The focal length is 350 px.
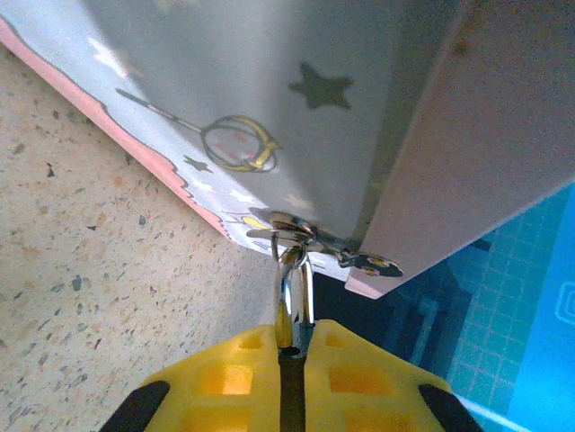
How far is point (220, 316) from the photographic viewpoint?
22.2 centimetres

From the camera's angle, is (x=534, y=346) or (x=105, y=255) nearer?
(x=105, y=255)

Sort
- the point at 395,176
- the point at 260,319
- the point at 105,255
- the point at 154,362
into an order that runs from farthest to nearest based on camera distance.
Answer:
the point at 260,319, the point at 154,362, the point at 105,255, the point at 395,176

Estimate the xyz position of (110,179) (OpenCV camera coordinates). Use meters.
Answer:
(-0.047, -0.010, 0.092)

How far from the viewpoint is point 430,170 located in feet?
0.160

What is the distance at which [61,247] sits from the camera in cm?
8.5

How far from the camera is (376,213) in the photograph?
6.7 cm

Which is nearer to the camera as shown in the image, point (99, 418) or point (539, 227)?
point (99, 418)

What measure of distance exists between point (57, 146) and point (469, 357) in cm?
75.3

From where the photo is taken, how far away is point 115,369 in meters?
0.127

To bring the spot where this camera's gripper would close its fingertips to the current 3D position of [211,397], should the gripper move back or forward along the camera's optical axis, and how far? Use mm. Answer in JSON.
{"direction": "back", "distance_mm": 35}

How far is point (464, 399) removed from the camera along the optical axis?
0.637 metres

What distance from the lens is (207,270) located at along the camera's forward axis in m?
0.176

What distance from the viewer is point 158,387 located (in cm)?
6.2

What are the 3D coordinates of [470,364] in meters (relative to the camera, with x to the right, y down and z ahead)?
(0.343, 0.278, 0.649)

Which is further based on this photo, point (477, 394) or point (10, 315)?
point (477, 394)

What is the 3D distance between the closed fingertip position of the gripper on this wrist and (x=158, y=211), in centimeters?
6.2

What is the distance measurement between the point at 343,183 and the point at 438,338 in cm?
71.2

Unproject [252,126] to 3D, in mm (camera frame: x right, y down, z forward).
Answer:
(-5, -14, 54)

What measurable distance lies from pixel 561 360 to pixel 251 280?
67.5cm

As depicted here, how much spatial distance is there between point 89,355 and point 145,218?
4.7 centimetres

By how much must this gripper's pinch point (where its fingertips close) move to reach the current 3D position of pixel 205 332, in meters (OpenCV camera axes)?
(-0.050, 0.035, 0.112)

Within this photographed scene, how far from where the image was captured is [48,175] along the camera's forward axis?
0.245ft

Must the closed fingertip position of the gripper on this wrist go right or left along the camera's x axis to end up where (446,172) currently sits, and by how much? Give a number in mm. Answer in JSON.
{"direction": "right", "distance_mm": 21}

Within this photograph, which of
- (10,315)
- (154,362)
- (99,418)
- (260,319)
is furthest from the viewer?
(260,319)

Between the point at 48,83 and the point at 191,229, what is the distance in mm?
83

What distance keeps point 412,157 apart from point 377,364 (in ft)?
0.144
